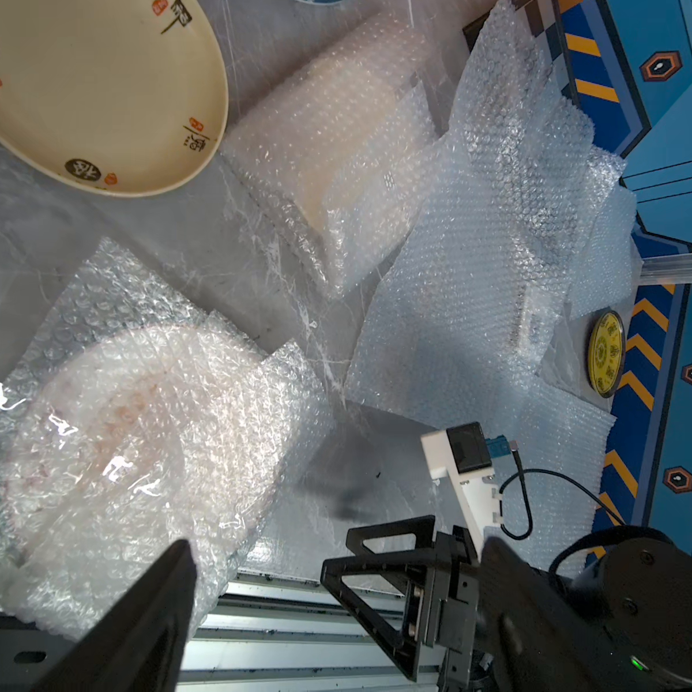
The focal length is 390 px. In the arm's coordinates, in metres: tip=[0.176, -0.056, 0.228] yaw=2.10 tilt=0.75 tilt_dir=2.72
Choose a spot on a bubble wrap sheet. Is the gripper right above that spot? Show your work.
Bubble wrap sheet: at (139, 436)
Where the gripper would land: (160, 409)
Offset right in the picture ≈ -0.013 m
Offset up in the picture ≈ -0.013 m
Picture right, in the arm's axes = (cos(yaw), sin(yaw)) = (cos(2.10), sin(2.10)) = (-0.505, 0.863)
Picture up, in the arm's axes = (-sin(yaw), cos(yaw)) = (-0.863, -0.505)
Move = offset right × picture right + offset up × picture up = -0.013 × (-0.505, 0.863) + (-0.013) × (-0.863, -0.505) = (0.018, -0.005) m
New position = tip + move = (0.176, -0.056) + (0.018, -0.005) = (0.194, -0.061) m
Length of the move = √(0.018² + (-0.005)²) = 0.019 m
Lined up (within 0.02 m)? 0.019 < 0.02, so yes
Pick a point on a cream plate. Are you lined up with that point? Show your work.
Cream plate: at (93, 82)
Where the gripper would land: (160, 409)
Offset right in the picture ≈ -0.028 m
Offset up in the picture ≈ 0.190 m
Picture right, in the arm's axes = (cos(yaw), sin(yaw)) = (cos(2.10), sin(2.10)) = (-0.505, 0.863)
Picture up, in the arm's axes = (-sin(yaw), cos(yaw)) = (-0.863, -0.505)
Move = offset right × picture right + offset up × picture up = -0.028 × (-0.505, 0.863) + 0.190 × (-0.863, -0.505) = (-0.150, -0.120) m
New position = tip + move = (0.176, -0.056) + (-0.150, -0.120) = (0.026, -0.176) m
Length of the move = √((-0.150)² + (-0.120)²) = 0.192 m
Lined up (within 0.02 m)? 0.192 ≥ 0.02, so no
